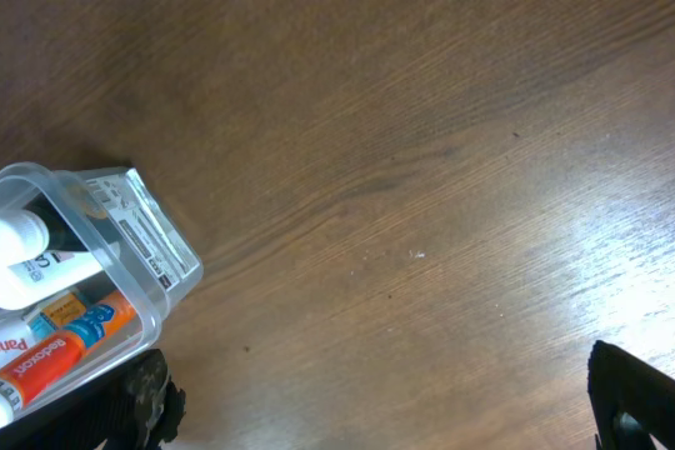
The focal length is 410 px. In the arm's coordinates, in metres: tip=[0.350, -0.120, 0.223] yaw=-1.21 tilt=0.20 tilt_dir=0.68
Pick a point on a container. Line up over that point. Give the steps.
Container: at (155, 268)
Where the gripper would land: (382, 197)
Error right in the picture ≈ -0.155 m
Error up in the picture ≈ -0.041 m
Picture right, in the arm's axes = (cos(yaw), sin(yaw)) = (cos(-1.21), sin(-1.21)) = (0.353, -0.936)
Picture up, in the arm's axes = (-sin(yaw), cos(yaw)) = (0.936, 0.353)
Move = error right × picture right + error up × picture up = -0.155 × (0.353, -0.936) + (-0.041) × (0.936, 0.353) = (-0.093, 0.131) m
Goal = tip + move = (0.350, -0.120) + (-0.093, 0.131) = (0.257, 0.011) m
Length of the move = √((-0.093)² + 0.131²) = 0.161 m
Lined up to begin with (within 0.02 m)? 0.161 ≥ 0.02, so no
